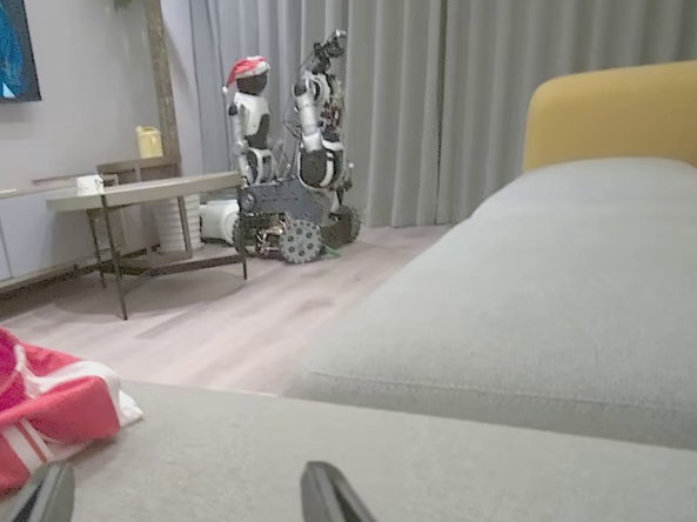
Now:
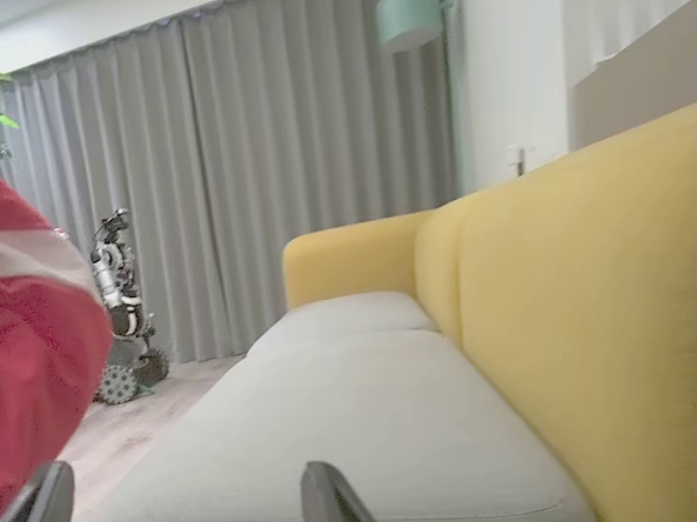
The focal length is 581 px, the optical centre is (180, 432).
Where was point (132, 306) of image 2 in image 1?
[332, 152]
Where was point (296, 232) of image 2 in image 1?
[552, 75]
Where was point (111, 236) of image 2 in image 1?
[321, 65]
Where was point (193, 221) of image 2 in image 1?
[419, 54]
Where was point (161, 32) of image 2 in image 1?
out of view
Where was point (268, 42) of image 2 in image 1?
out of view
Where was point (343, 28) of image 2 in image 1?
out of view
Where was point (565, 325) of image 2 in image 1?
out of view
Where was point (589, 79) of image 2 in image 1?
out of view
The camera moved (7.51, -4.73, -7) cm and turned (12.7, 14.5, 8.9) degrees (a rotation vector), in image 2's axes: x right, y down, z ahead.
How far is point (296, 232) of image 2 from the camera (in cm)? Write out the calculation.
Match in image 1: (552, 75)
Lens distortion: too large to triangulate
Depth ≈ 352.3 cm
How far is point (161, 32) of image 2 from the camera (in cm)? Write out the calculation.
Match in image 1: out of view, so can't triangulate
Depth ≈ 344.2 cm
